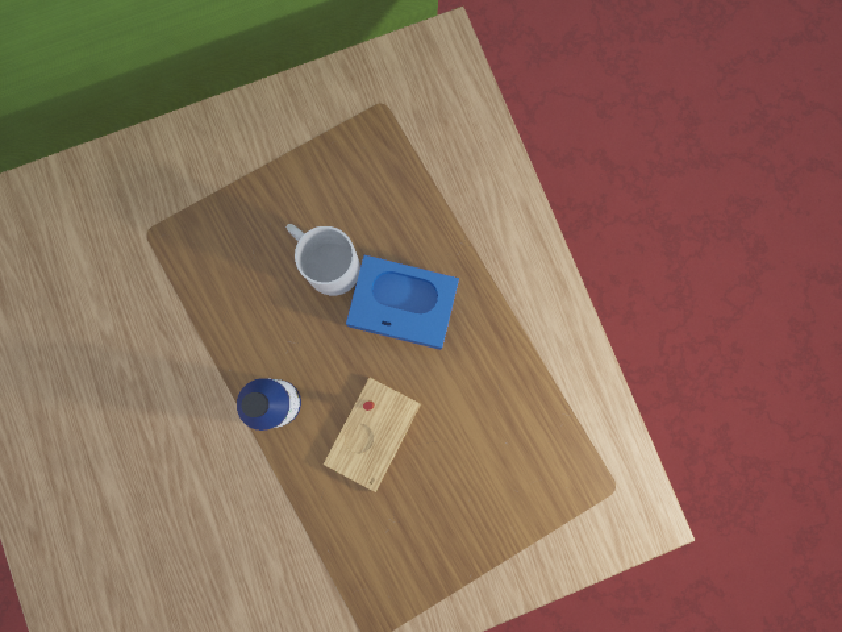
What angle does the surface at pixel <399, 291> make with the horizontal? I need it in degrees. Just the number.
0
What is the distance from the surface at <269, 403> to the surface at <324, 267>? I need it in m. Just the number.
0.23
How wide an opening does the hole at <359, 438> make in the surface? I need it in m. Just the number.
0.04
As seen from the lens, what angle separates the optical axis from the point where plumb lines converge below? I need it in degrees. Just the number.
7
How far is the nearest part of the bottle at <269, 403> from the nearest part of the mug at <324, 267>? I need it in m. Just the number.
0.13
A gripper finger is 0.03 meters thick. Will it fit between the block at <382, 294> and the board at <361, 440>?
yes
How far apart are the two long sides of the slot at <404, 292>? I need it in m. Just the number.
0.05
